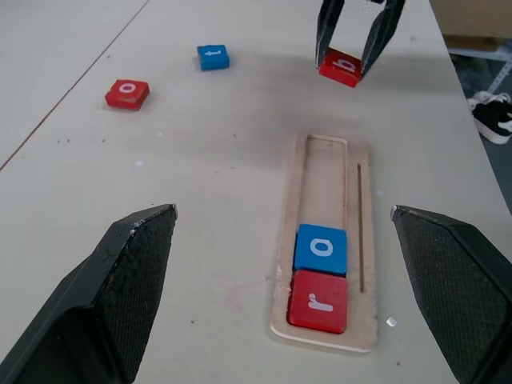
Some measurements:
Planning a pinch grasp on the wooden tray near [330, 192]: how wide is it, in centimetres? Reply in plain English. A grasp on the wooden tray near [330, 192] requires a jaw opening of about 5.8 cm.
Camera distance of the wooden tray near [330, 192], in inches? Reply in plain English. Looking through the camera, the wooden tray near [330, 192] is about 9.0 in away.
